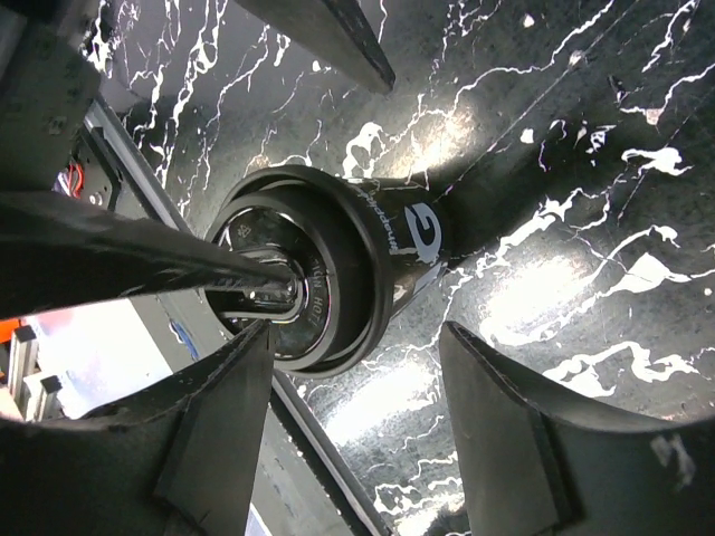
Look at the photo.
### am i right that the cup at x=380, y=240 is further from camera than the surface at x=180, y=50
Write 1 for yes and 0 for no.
0

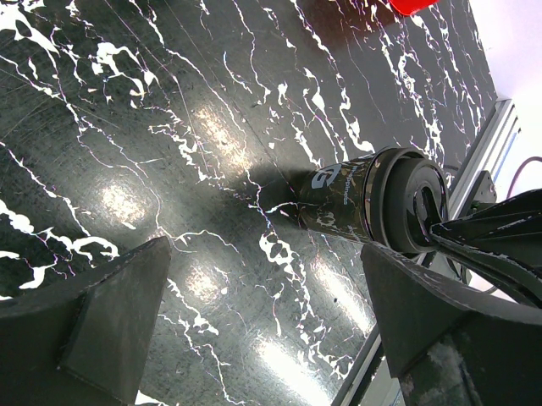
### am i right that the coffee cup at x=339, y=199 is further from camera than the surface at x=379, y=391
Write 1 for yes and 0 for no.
0

